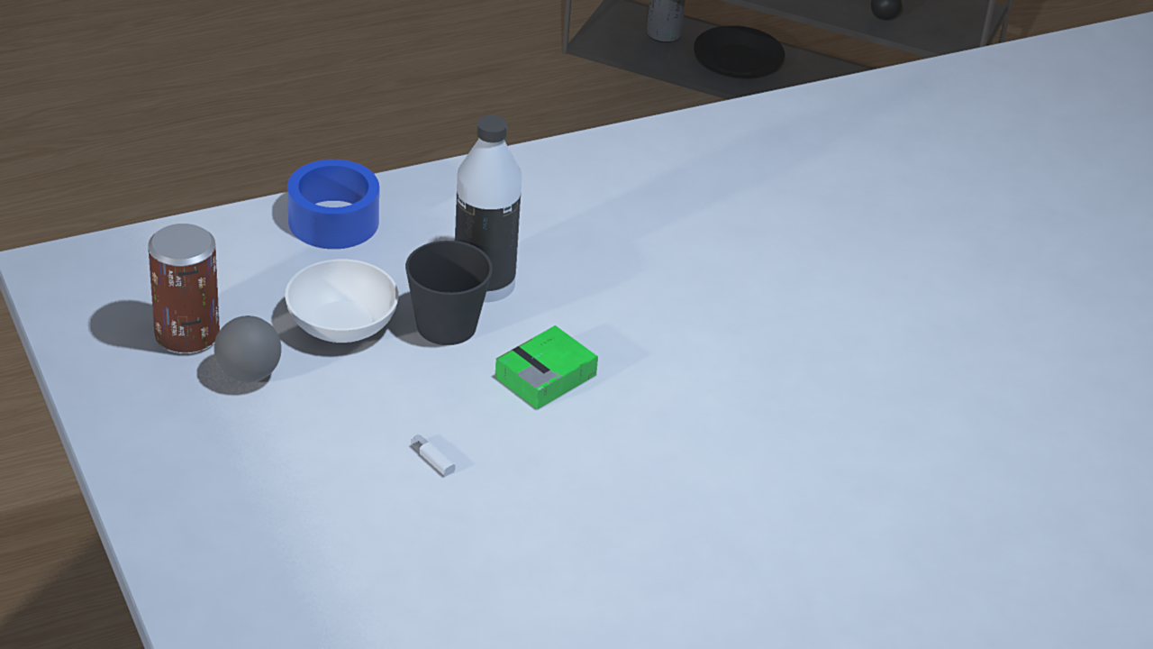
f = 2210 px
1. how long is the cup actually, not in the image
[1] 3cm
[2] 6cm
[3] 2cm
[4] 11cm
[4]
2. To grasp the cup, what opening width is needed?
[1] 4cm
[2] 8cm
[2]
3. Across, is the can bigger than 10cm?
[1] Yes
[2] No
[2]
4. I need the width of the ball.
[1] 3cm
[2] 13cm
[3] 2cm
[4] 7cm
[4]
